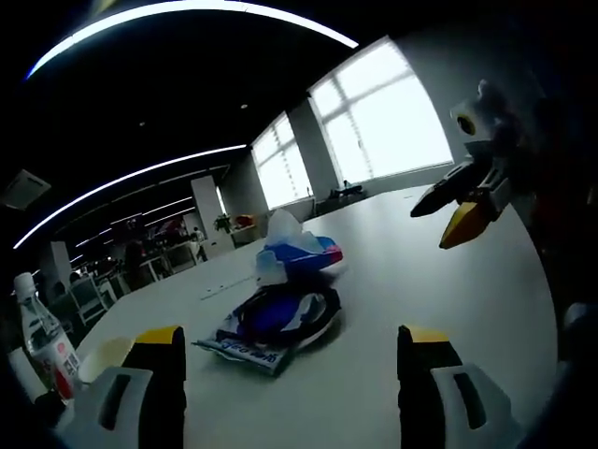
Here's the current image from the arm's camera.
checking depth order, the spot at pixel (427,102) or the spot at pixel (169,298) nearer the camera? The spot at pixel (169,298).
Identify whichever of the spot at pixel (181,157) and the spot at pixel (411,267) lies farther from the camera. The spot at pixel (181,157).
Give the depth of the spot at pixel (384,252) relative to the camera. 385 millimeters.
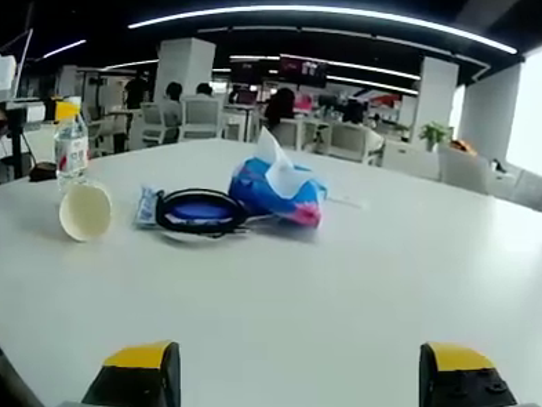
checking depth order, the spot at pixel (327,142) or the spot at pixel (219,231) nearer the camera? The spot at pixel (219,231).
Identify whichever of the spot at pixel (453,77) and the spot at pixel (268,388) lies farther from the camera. The spot at pixel (453,77).
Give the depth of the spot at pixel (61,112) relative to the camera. 388 millimeters.
